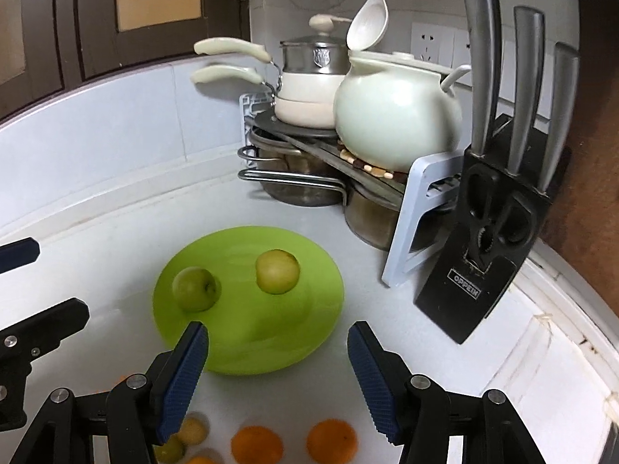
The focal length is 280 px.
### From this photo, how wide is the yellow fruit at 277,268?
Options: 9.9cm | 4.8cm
4.8cm

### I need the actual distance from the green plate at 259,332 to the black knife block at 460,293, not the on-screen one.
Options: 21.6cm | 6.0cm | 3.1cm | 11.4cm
21.6cm

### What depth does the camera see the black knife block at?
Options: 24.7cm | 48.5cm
24.7cm

